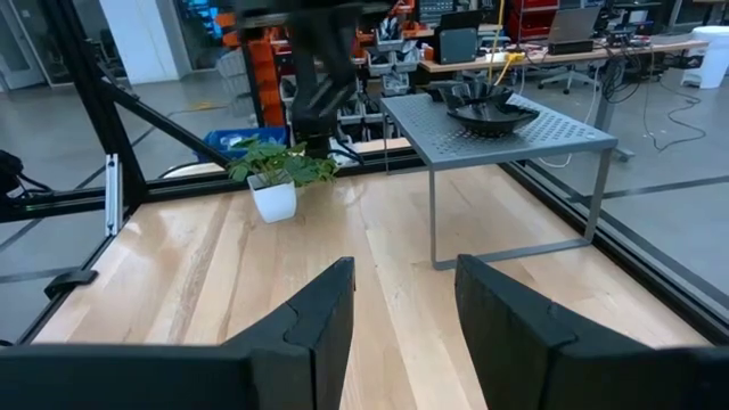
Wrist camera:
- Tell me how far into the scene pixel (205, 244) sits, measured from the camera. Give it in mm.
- Approximately 583 mm.
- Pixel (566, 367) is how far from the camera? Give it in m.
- Approximately 0.055 m.
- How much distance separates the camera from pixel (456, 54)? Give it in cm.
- Approximately 221.0 cm.
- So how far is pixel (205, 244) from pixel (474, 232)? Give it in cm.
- Approximately 41.9 cm.
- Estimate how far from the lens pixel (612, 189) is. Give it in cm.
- Approximately 231.6 cm.
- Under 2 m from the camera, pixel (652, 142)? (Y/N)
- N.
